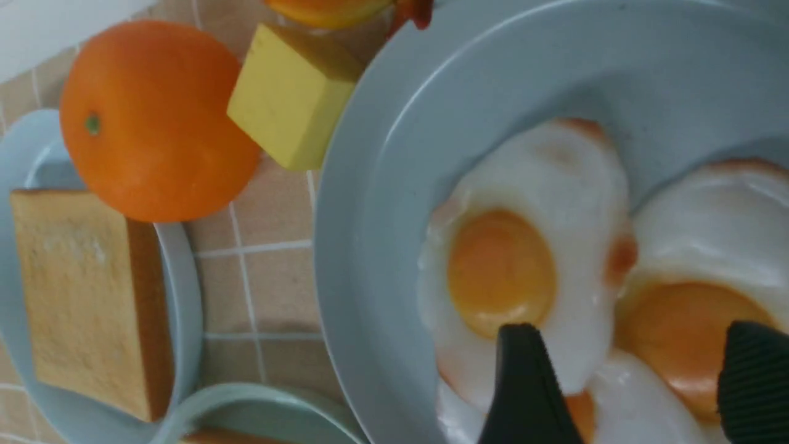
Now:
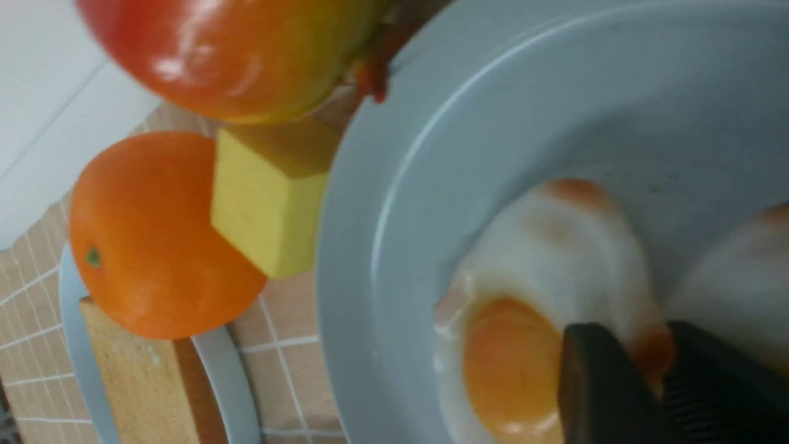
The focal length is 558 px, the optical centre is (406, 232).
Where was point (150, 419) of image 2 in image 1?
[76, 318]
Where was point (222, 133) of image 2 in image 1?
[261, 28]
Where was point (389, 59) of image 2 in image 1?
out of view
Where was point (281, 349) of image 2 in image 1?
[243, 255]
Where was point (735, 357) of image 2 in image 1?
on the gripper
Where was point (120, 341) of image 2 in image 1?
[56, 235]
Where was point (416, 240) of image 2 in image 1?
[414, 157]
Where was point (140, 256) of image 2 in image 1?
[149, 128]
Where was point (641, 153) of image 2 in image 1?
[623, 102]
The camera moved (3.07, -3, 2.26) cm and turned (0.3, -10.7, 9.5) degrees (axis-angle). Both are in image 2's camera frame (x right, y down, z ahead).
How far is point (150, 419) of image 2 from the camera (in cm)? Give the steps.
Same point in image 1: (76, 318)
Lens distortion: small
Corrected for the turn = (76, 318) rotated by (-0.3, 10.7, -9.5) degrees = (220, 355)
Parallax in x = 220 − 150 = 70 px
Pixels from centre = 220 − 406 = -186 px
Depth = (focal length × move right − pixels from centre × move ahead) ÷ parallax = (558 × 3.07 − (-186) × 2.26) ÷ 70 = (1713.06 − (-420.36)) ÷ 70 = 2133.42 ÷ 70 = 30.5 cm
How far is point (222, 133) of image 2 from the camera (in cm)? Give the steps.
Same point in image 1: (261, 28)
Lens distortion: small
Corrected for the turn = (261, 28) rotated by (-0.3, 10.7, -9.5) degrees = (338, 56)
Parallax in x = 338 − 222 = 116 px
Pixels from centre = 338 − 406 = -68 px
Depth = (focal length × move right − pixels from centre × move ahead) ÷ parallax = (558 × 3.07 − (-68) × 2.26) ÷ 116 = (1713.06 − (-153.68)) ÷ 116 = 1866.74 ÷ 116 = 16.1 cm
